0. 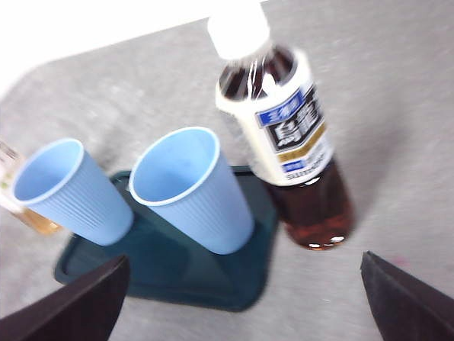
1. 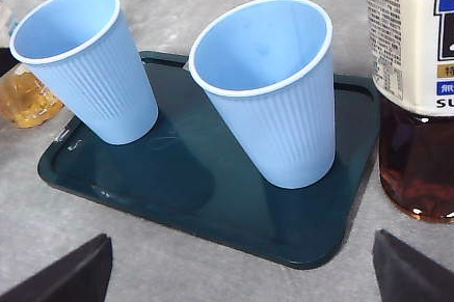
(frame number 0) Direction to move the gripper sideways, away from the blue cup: right.
